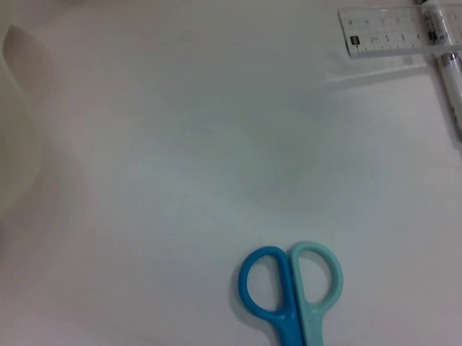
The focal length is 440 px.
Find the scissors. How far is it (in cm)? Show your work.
Pixel: (297, 322)
Opposite edges: (239, 293), (340, 293)
Size in pixels = 340 - 239 = 101 px
Physical size ≈ 5.1 cm
Depth = focal length * physical size / size in pixels = 440 * 5.1 / 101 = 22.2 cm
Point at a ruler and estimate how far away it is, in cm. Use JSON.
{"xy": [424, 29], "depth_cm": 25.5}
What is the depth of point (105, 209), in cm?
21.8
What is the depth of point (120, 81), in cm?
23.4
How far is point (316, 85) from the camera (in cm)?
24.8
